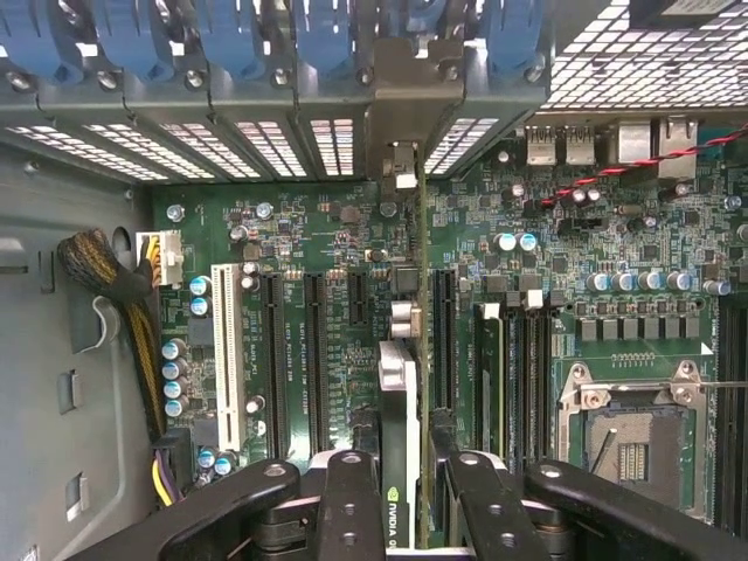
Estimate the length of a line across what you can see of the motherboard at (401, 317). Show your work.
Actual size ~ 28.4 cm
Edges: (161, 303), (735, 337)
Size in pixels = sqrt((735 - 161)**2 + (337 - 303)**2) = 575 px
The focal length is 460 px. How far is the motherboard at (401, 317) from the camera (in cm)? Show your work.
Distance = focal length * actual size / size in pixels = 460 * 28.4 / 575 = 22.7 cm
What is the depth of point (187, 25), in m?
0.10
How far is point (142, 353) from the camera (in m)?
0.21
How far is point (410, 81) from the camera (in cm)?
10.8
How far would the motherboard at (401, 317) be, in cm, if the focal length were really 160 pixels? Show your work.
Distance = focal length * actual size / size in pixels = 160 * 28.4 / 575 = 7.9 cm
